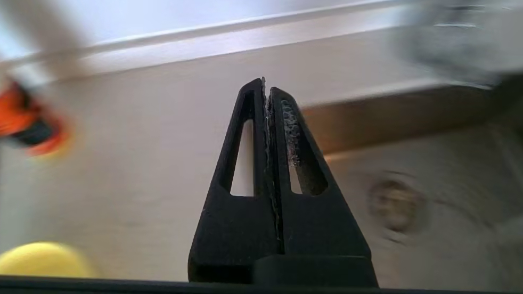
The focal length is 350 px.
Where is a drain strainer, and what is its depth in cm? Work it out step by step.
Location: (395, 200)
Edges: (369, 195), (418, 215)
Size in pixels = √((418 − 369)² + (215 − 195)²) = 53 px
Actual size ≈ 8.3 cm
Depth = focal length × actual size / size in pixels = 350 × 8.3 / 53 = 54.8 cm
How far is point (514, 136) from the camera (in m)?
0.60
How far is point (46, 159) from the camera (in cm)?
41.6
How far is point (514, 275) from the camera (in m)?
0.52
